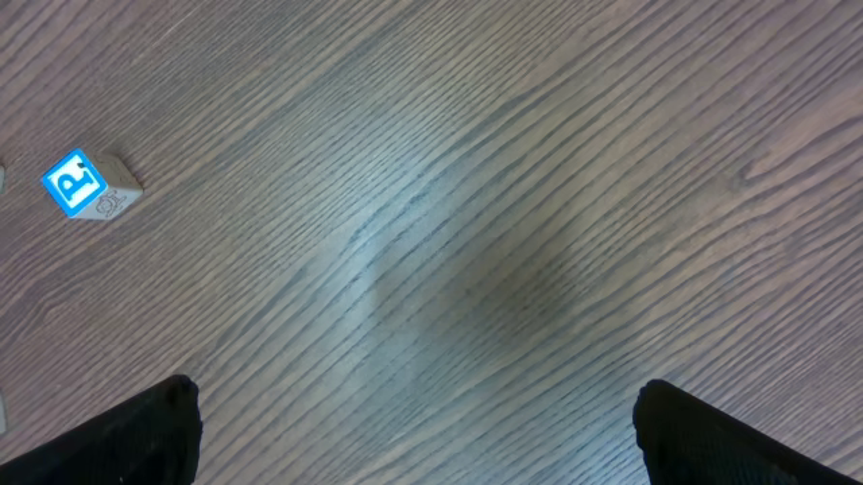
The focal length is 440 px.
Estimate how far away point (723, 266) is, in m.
0.26
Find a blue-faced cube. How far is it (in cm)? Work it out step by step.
Pixel: (91, 186)
Edges: (62, 210), (120, 161)
Apparent size = √((120 − 62)² + (210 − 161)²) = 76 px
Physical size ≈ 4.2 cm
Depth = focal length × physical size / apparent size = 440 × 4.2 / 76 = 24.3 cm
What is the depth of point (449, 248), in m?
0.27
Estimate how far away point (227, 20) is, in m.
0.27
